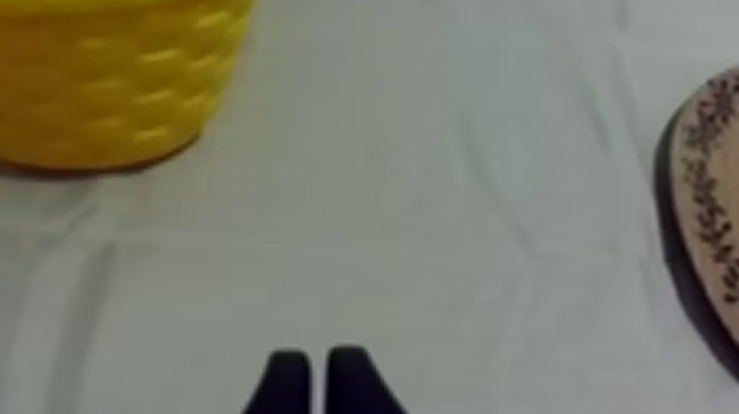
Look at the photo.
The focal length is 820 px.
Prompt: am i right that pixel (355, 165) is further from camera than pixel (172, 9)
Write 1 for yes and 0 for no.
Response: 1

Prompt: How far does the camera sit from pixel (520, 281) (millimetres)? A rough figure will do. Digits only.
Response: 345

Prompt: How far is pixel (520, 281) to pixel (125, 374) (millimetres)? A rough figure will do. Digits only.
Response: 167

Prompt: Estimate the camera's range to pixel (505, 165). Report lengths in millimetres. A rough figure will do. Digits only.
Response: 393

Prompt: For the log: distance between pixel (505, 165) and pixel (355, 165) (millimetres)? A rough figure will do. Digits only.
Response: 73

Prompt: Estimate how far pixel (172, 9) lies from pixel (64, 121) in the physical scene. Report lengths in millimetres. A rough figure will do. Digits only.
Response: 73

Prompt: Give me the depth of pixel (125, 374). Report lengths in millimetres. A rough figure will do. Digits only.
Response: 294

